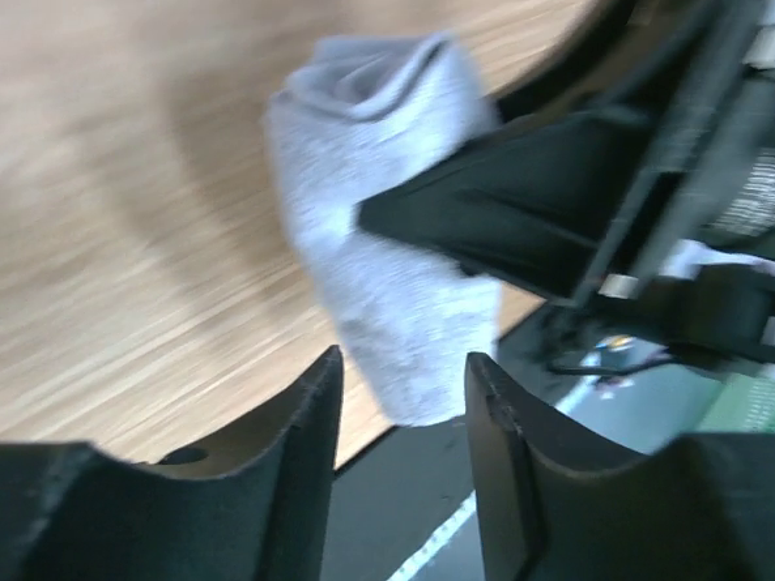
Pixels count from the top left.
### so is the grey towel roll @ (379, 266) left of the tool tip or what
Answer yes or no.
Yes.

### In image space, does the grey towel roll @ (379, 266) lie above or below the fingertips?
Above.

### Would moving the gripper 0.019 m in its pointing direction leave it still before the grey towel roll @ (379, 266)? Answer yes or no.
Yes.

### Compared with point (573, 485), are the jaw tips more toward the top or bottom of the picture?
Top.

